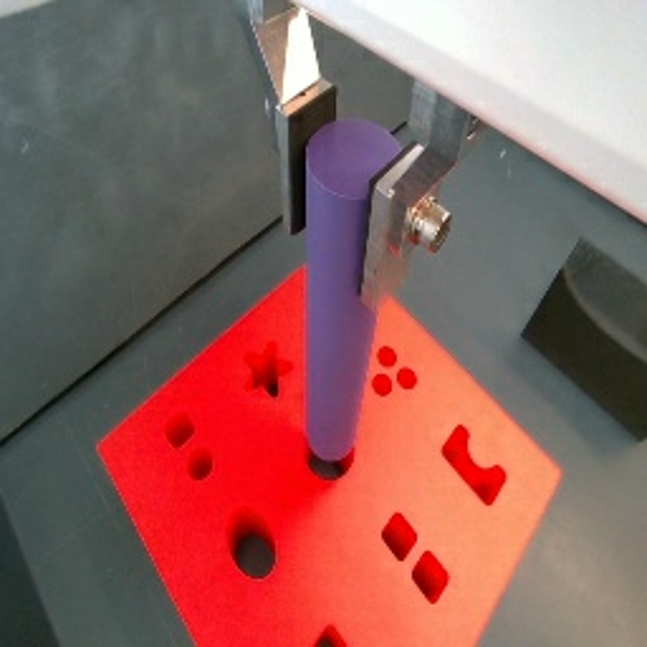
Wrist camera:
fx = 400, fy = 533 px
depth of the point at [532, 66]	64mm
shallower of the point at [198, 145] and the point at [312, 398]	the point at [312, 398]
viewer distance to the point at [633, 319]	389mm
